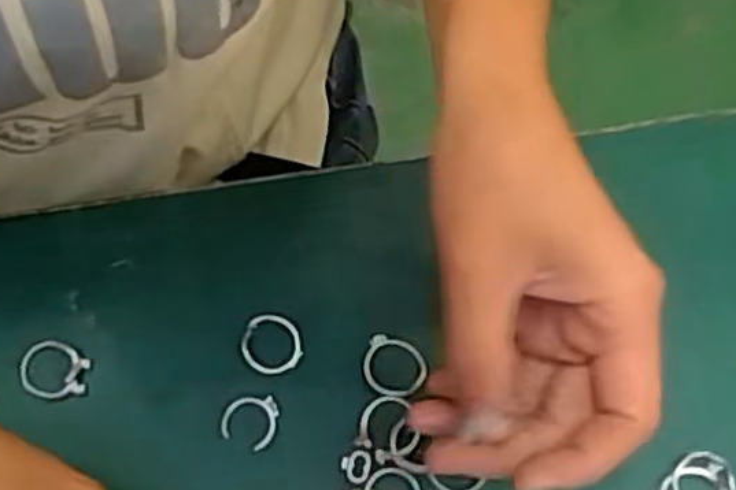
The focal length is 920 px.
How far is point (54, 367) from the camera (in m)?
0.339
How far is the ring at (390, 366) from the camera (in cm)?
33.4
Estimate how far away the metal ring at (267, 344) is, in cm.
33.9
